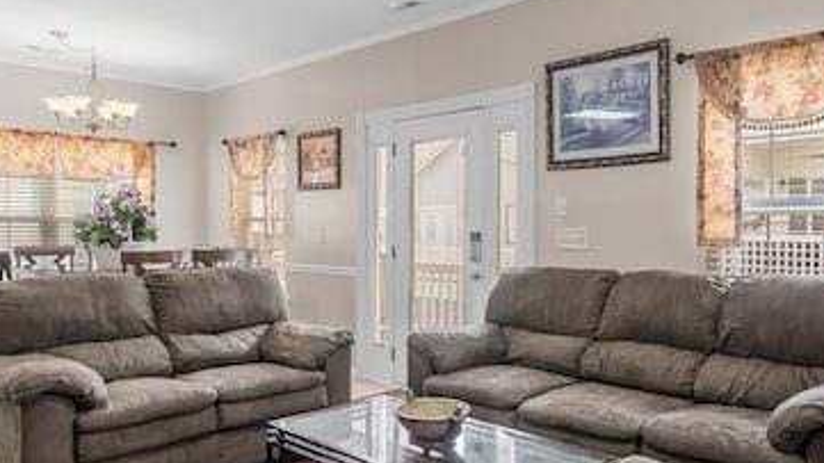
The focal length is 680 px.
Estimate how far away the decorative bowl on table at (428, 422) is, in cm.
235.6
